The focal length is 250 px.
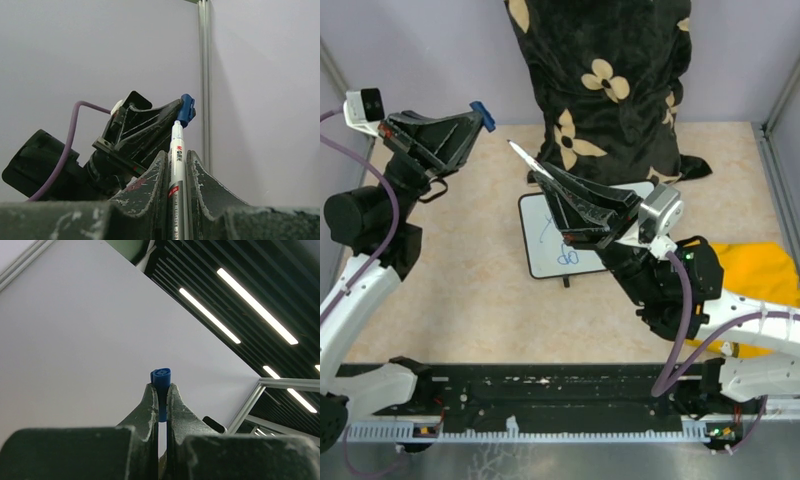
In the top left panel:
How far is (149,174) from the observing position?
4.12 inches

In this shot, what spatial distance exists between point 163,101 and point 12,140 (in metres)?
0.45

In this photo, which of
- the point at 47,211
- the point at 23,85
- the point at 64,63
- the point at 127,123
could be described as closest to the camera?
the point at 47,211

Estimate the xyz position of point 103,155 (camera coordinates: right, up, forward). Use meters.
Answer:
(-0.064, -0.040, 0.285)

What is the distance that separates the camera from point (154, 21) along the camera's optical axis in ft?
2.73

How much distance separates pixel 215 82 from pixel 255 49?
0.642 ft

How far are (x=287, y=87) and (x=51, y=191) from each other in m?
0.67

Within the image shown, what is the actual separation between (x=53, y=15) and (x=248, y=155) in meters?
0.73

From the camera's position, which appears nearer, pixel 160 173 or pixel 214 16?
pixel 160 173

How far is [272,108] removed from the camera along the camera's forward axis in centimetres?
74.8

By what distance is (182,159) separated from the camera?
4.90 inches

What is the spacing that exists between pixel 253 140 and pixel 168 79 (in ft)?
1.19

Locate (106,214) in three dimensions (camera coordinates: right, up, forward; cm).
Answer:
(-0.7, -1.3, 3.4)

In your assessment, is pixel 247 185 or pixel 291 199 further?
pixel 247 185

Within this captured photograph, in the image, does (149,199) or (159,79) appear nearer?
(149,199)

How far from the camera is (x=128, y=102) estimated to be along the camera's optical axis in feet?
1.21

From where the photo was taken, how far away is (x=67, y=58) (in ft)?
2.27

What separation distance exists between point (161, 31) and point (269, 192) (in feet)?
2.15

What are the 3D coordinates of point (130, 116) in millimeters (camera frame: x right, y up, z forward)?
(-37, 5, 315)

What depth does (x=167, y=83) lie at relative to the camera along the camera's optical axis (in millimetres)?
866

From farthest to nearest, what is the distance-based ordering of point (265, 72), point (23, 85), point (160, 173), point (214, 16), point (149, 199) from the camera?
point (214, 16) > point (265, 72) > point (23, 85) > point (160, 173) > point (149, 199)

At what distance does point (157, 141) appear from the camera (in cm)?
25.5

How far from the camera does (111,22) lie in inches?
29.70
